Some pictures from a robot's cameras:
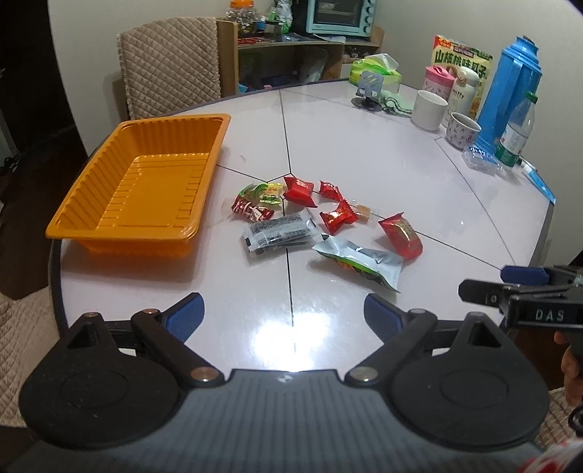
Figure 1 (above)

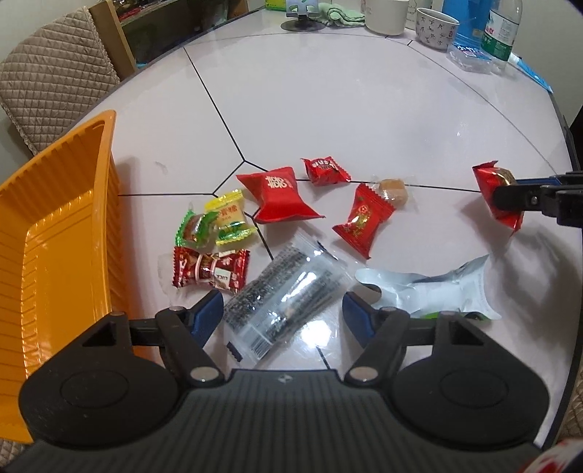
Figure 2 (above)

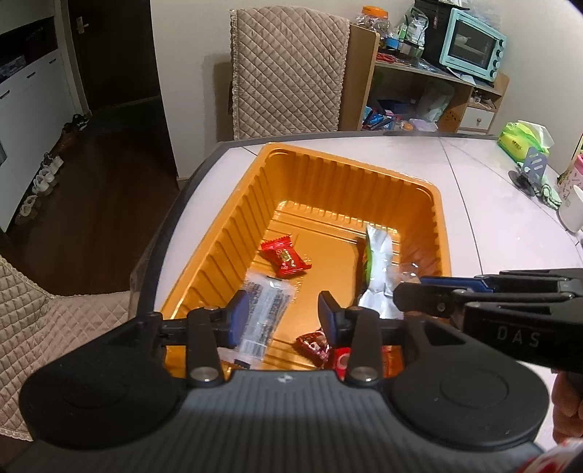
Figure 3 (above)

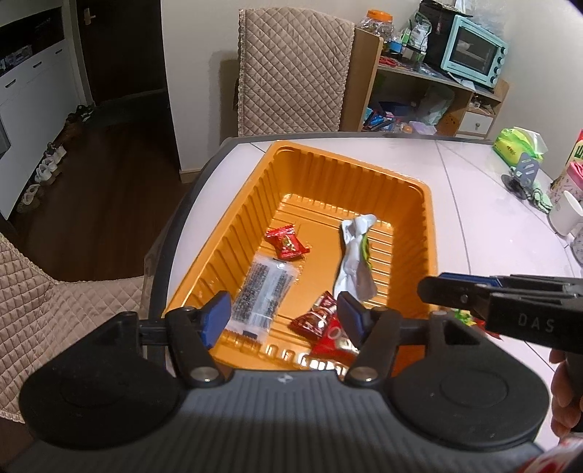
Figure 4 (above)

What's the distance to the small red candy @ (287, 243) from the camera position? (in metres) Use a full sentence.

Looking through the camera, the small red candy @ (287, 243) is about 0.298 metres away.

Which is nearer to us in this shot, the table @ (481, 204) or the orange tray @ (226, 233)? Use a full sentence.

Measured from the camera, the closer of the table @ (481, 204) and the orange tray @ (226, 233) is the orange tray.

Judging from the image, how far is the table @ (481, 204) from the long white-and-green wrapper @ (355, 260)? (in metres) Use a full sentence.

The vector from the table @ (481, 204) to the long white-and-green wrapper @ (355, 260) has a length of 0.343 metres.

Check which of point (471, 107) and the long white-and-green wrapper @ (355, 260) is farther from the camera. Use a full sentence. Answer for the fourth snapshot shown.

Between point (471, 107) and the long white-and-green wrapper @ (355, 260), the more distant from the lens is point (471, 107).

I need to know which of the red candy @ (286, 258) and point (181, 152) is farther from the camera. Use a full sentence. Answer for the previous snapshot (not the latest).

Of the red candy @ (286, 258) and point (181, 152), the camera is farther from point (181, 152).

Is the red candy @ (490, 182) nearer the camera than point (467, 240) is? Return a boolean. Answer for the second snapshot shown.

true

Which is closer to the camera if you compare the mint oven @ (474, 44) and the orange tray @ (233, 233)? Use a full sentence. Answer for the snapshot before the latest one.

In the depth comparison of the mint oven @ (474, 44) and the orange tray @ (233, 233), the closer one is the orange tray.

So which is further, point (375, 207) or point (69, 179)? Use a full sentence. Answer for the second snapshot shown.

Of point (375, 207) and point (69, 179), the camera is farther from point (69, 179).

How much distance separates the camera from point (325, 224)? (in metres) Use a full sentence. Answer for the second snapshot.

Judging by eye, point (325, 224) is 0.207 metres from the camera.

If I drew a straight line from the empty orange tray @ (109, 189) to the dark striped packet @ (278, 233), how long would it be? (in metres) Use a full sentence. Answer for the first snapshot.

The empty orange tray @ (109, 189) and the dark striped packet @ (278, 233) sit about 0.286 metres from each other.

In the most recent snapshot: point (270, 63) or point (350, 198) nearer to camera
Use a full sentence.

Between point (270, 63) and point (350, 198), the one closer to the camera is point (350, 198).

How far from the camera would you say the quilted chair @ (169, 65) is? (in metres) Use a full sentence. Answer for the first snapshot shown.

Measured from the camera, the quilted chair @ (169, 65) is 0.923 metres away.

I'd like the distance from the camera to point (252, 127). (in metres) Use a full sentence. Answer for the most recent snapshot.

Measured from the camera, point (252, 127) is 1.031 metres away.

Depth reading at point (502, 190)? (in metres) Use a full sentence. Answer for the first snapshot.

The distance from the camera to point (502, 190) is 0.466 metres.

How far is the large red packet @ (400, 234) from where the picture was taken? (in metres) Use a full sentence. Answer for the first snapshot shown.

In camera coordinates, the large red packet @ (400, 234) has a depth of 0.319 metres.

